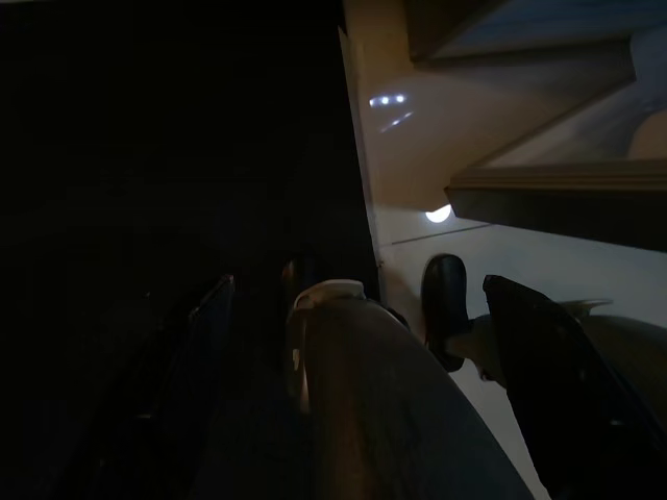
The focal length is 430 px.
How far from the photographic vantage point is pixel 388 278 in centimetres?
65.0

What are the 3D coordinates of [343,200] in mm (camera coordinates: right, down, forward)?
(10, -66, 611)

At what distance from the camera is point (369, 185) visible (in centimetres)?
62.0

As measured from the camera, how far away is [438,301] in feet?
2.14

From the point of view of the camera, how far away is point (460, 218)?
0.60 m

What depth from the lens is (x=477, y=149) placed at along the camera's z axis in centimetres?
63.6

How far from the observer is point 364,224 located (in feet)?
2.05

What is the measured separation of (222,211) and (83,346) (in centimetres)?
25.8

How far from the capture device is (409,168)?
62.5 cm

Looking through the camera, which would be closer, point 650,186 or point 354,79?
point 650,186

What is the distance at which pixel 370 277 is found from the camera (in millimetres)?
634

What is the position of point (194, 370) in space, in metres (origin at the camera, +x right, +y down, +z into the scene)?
(-0.027, 0.024, 0.080)

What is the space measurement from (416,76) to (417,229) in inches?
8.77

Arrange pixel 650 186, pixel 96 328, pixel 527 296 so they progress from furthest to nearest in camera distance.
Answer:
pixel 96 328 > pixel 650 186 > pixel 527 296

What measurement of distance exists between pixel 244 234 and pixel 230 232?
0.061 ft

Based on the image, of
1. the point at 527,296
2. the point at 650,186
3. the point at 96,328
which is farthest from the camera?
the point at 96,328

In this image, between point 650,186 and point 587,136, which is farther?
point 587,136

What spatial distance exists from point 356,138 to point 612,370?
0.56 metres

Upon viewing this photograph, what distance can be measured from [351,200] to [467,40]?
0.25 m

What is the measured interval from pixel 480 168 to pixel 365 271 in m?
0.22

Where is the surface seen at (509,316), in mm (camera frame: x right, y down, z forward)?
(41, 16, 99)

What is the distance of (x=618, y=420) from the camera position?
6.5cm

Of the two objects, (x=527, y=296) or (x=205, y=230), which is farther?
(x=205, y=230)
